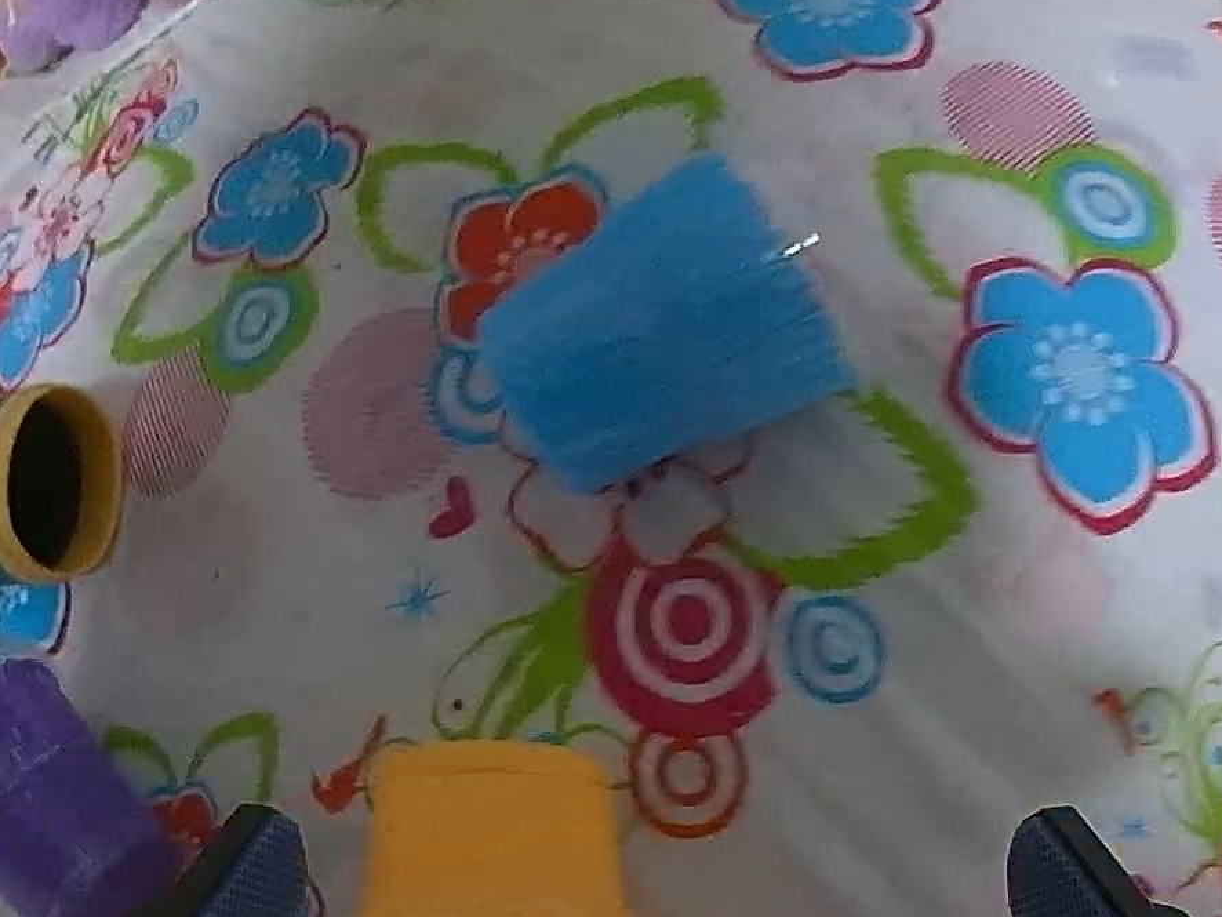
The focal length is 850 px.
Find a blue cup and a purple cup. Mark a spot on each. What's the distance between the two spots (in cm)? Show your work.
Blue cup: pixel (661, 333), depth ~ 17.3 cm
Purple cup: pixel (37, 818), depth ~ 17.5 cm
Offset in the image plane ~ 20.2 cm
Depth offset = 17.5 - 17.3 = 0.2 cm
Distance = sqrt(offset in the image plane**2 + depth offset**2) = sqrt(20.2**2 + 0.2**2) = 20.2 cm
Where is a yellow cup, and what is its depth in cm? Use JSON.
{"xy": [495, 910], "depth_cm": 14.9}
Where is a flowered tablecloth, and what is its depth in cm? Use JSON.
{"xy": [937, 735], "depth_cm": 19.6}
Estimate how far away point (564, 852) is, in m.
0.16
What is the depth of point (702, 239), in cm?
16.7
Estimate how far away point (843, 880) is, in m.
0.19
